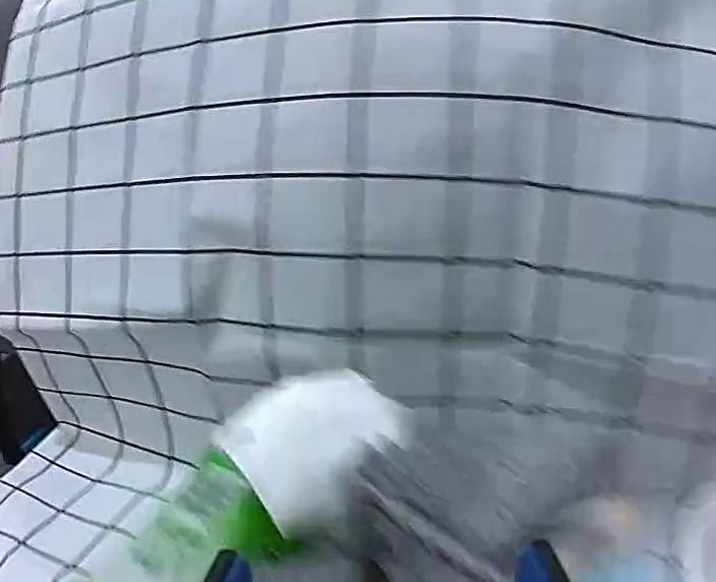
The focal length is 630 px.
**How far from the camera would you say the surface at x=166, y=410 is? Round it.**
Approximately 16 inches.

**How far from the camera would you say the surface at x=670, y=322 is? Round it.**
Approximately 11 inches.

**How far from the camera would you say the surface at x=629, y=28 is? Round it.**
Approximately 10 inches.

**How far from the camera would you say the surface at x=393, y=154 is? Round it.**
Approximately 11 inches.

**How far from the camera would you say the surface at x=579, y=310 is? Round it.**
Approximately 11 inches.

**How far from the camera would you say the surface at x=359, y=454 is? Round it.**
Approximately 8 inches.

